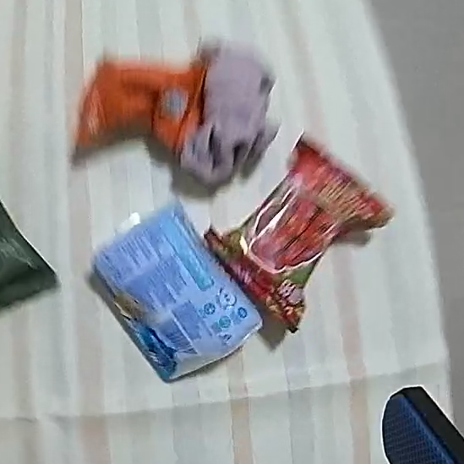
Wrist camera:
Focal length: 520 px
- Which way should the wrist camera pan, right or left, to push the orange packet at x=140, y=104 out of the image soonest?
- Right.
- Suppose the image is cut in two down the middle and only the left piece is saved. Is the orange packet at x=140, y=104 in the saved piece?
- Yes.
